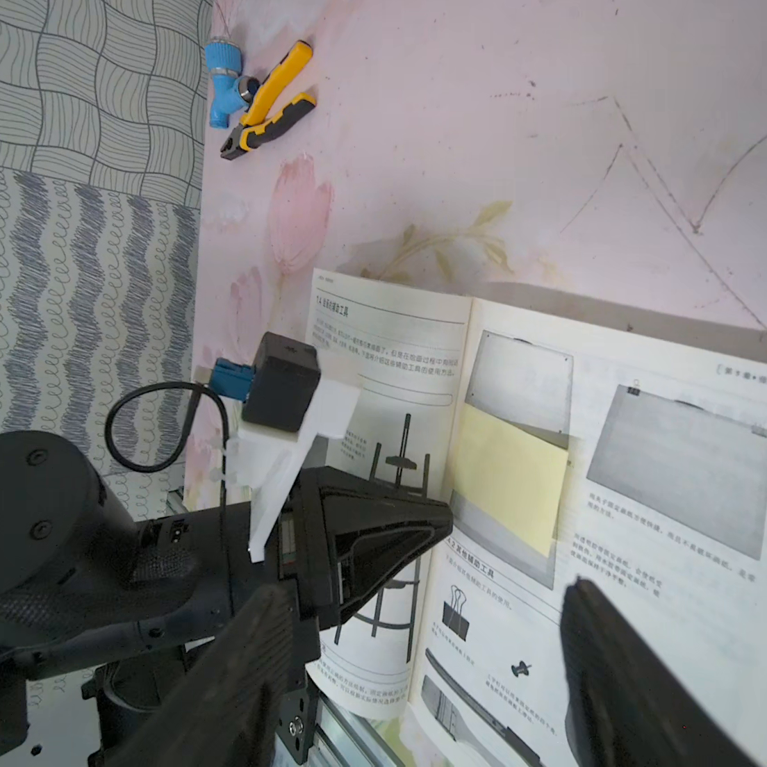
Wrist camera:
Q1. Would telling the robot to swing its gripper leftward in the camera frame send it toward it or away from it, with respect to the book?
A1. away from it

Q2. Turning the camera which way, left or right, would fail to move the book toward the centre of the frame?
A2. left

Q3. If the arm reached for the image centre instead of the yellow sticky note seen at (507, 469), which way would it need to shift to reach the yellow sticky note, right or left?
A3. right

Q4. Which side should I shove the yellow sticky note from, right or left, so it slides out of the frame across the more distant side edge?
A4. right

